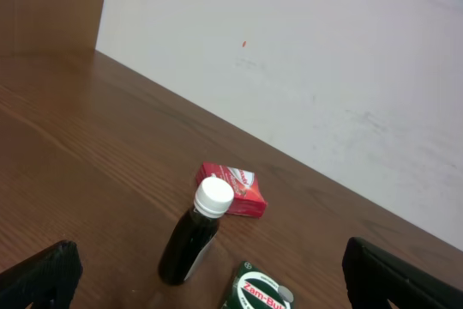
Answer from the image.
The distance from the camera to the white cap at x=213, y=198 is 0.22 meters.
The distance from the camera to the dark bottle at x=196, y=228 is 0.23 meters.
The distance from the camera to the red box at x=249, y=204 is 0.38 meters.
The distance from the camera to the green Zam-Buk box at x=257, y=293 is 0.26 meters.
Aiming the tool tip at the green Zam-Buk box at x=257, y=293 without moving forward requires 0.05 meters right and 0.16 meters down.
